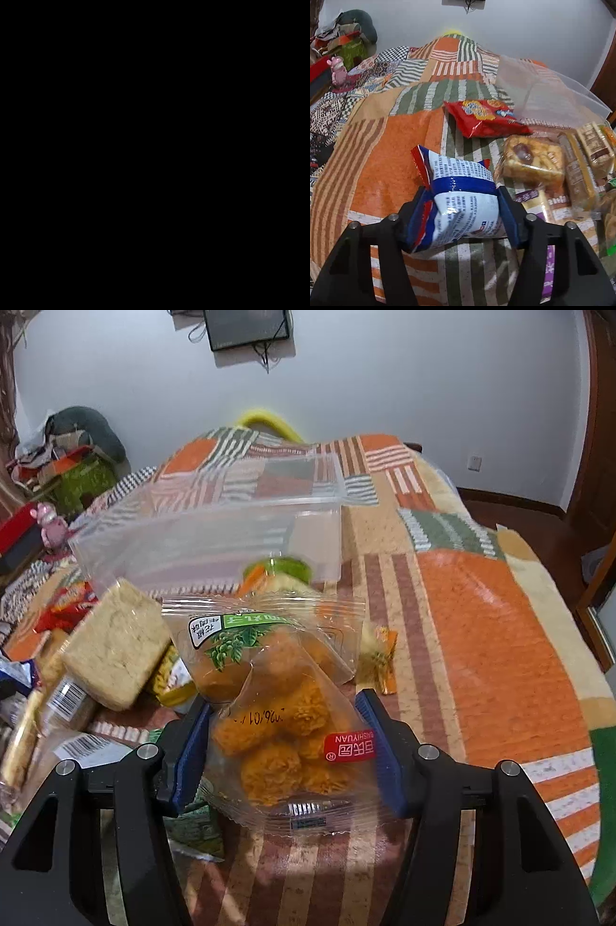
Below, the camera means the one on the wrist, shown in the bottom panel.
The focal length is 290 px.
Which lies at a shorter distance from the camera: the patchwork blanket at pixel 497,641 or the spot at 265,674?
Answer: spot at 265,674
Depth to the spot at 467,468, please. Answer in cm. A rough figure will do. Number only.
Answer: 143
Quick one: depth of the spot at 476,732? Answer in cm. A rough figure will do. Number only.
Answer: 13
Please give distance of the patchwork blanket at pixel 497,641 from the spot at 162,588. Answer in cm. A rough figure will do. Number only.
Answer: 28
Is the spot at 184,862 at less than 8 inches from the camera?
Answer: Yes.
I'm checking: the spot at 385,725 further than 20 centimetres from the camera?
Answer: No.
